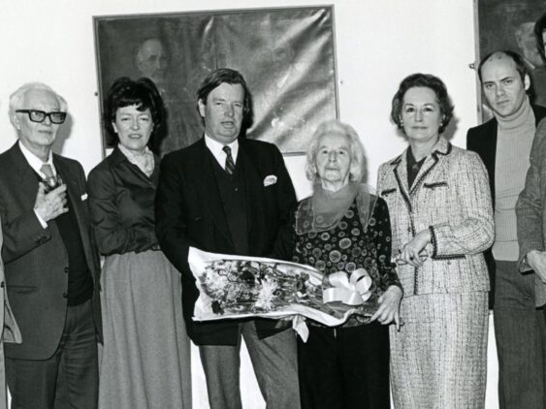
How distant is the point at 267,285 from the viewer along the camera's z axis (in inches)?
123

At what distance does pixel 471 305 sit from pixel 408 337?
0.32 meters

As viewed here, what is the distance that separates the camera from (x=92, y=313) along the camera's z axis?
3506mm

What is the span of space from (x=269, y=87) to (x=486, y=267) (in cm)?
207

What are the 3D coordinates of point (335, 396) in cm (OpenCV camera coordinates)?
(27, 84, 311)

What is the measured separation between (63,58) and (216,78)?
5.58ft

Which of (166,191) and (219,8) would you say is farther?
(219,8)

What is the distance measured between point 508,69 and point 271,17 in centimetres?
174

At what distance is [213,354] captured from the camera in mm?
3397

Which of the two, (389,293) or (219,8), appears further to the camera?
(219,8)

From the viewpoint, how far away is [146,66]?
4.71m

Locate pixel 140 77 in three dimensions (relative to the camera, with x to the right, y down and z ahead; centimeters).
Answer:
(-88, -84, 470)

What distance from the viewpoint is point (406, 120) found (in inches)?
132

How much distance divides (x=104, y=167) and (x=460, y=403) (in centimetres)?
204

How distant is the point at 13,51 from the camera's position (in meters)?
4.75

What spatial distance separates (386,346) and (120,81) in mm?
1866

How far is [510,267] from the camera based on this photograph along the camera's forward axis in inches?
137

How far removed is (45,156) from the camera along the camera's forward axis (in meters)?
3.47

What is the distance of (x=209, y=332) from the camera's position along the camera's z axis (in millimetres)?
3374

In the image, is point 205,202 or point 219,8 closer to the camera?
point 205,202

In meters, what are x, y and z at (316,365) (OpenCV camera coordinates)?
(0.19, 0.71, 3.14)
